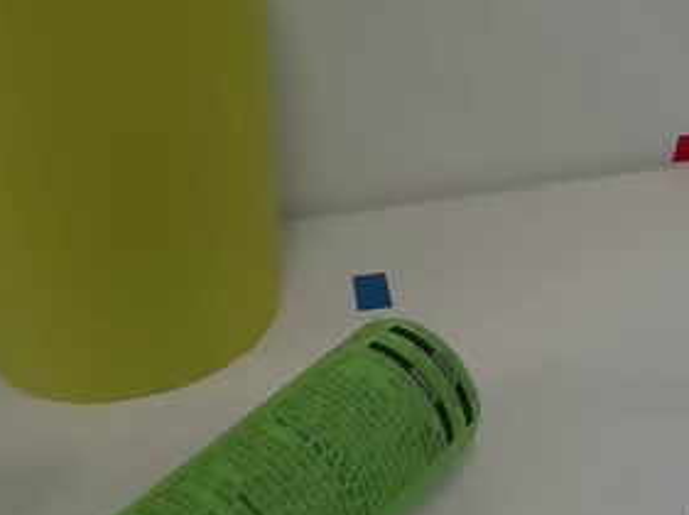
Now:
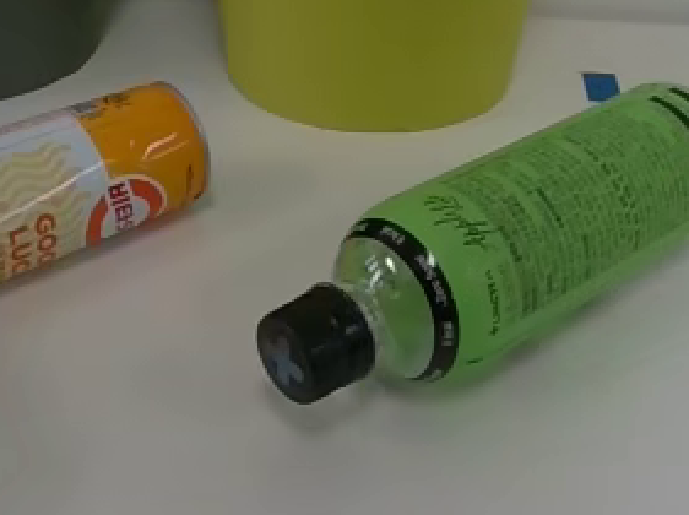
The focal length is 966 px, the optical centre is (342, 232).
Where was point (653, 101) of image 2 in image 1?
[372, 349]
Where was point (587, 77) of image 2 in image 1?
[357, 281]
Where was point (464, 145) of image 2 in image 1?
[229, 394]
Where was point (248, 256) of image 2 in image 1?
out of view
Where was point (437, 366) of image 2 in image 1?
out of view
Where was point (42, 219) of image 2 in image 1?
out of view
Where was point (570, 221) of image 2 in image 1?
out of view
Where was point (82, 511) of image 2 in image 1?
out of view
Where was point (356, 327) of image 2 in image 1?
out of view
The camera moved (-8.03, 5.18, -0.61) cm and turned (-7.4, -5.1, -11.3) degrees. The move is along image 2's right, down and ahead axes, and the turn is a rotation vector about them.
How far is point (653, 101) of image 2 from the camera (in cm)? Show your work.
Match in image 1: (372, 349)
Lens distortion: small
With the camera's turn undone = (372, 349) rotated by (7.4, 5.1, 11.3) degrees = (446, 237)
Parallax in x = 446 - 653 = -207 px
Pixels from centre = 446 - 342 = 104 px
Depth = (focal length × move right - pixels from centre × move ahead) / parallax = (966 × (-8.03) - 104 × (-0.61)) / (-207) = (-7756.98 - (-63.44)) / (-207) = -7693.54 / (-207) = 37.2 cm
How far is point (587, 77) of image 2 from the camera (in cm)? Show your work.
Match in image 1: (357, 281)
Lens distortion: small
With the camera's turn undone = (357, 281) rotated by (7.4, 5.1, 11.3) degrees = (445, 167)
Parallax in x = 445 - 587 = -142 px
Pixels from centre = 445 - 342 = 103 px
Depth = (focal length × move right - pixels from centre × move ahead) / parallax = (966 × (-8.03) - 103 × (-0.61)) / (-142) = (-7756.98 - (-62.83)) / (-142) = -7694.15 / (-142) = 54.2 cm
